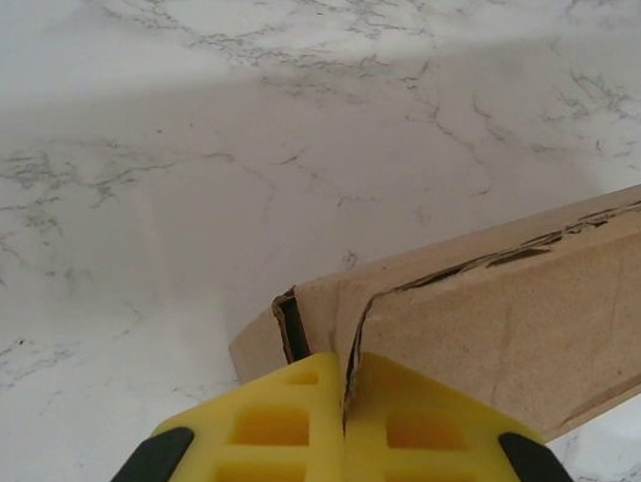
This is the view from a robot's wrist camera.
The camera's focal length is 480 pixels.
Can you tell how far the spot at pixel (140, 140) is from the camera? 27.1 cm
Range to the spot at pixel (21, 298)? 23.7 cm
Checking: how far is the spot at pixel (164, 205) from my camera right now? 26.4 cm
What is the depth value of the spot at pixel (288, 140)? 29.2 cm
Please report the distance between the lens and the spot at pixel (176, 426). 6.6 cm
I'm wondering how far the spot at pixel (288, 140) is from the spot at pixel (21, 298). 16.4 cm
